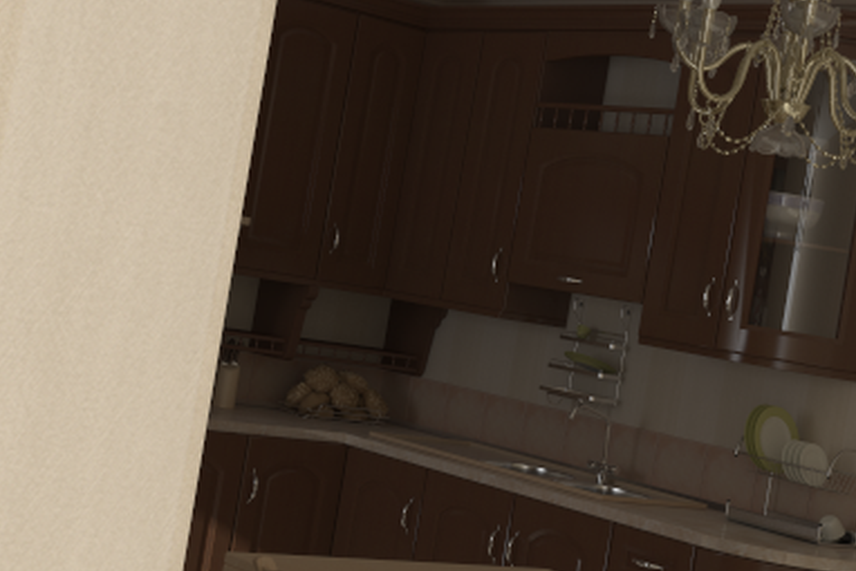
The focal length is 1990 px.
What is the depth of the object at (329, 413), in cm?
698.4
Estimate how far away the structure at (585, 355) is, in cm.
643.2
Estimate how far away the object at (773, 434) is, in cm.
569.2
